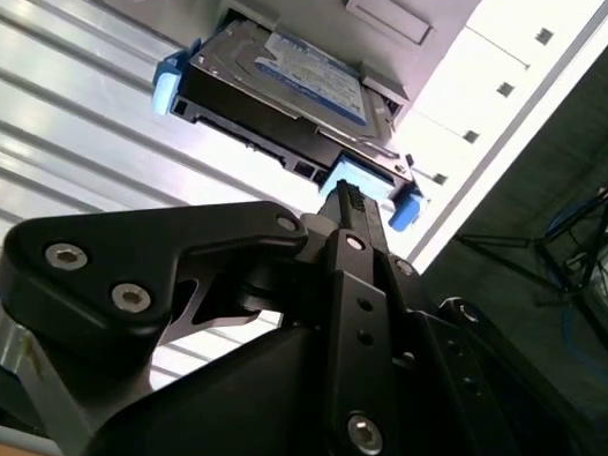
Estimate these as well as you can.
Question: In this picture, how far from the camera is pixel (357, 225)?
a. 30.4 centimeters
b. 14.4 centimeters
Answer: b.

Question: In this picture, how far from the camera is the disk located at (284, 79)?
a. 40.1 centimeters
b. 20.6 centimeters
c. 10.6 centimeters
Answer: b.

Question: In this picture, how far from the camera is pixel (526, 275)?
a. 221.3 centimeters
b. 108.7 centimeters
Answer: b.

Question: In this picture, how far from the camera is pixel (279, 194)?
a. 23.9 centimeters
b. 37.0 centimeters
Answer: b.

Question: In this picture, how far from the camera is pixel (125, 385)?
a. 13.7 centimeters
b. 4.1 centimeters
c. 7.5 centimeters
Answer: c.

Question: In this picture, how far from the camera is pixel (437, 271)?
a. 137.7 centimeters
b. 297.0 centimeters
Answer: a.

